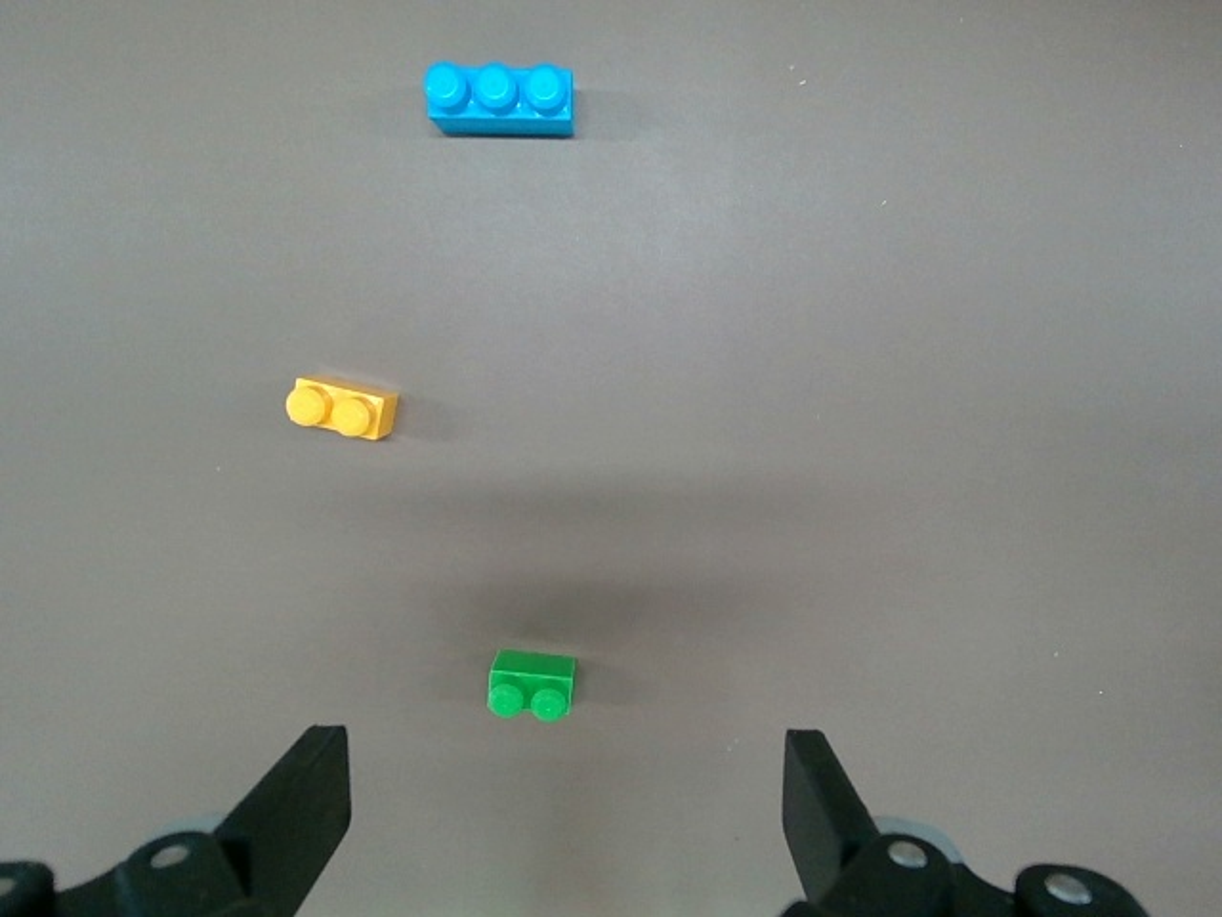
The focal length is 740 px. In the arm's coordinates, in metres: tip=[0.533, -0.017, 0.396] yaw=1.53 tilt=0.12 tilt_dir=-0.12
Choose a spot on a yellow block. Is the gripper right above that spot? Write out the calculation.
Yellow block: at (350, 409)
Where the gripper would land: (608, 436)
Gap right in the picture ≈ -0.177 m
Gap up in the picture ≈ 0.030 m
Picture right, in the arm's axes = (cos(yaw), sin(yaw)) = (cos(1.53), sin(1.53)) = (0.041, 0.999)
Picture up, in the arm's axes = (-sin(yaw), cos(yaw)) = (-0.999, 0.041)
Move = gap right × picture right + gap up × picture up = -0.177 × (0.041, 0.999) + 0.030 × (-0.999, 0.041) = (-0.037, -0.176) m
Goal = tip + move = (0.533, -0.017) + (-0.037, -0.176) = (0.496, -0.193) m
Length of the move = √((-0.037)² + (-0.176)²) = 0.180 m
Lined up (within 0.02 m)? 0.180 ≥ 0.02, so no
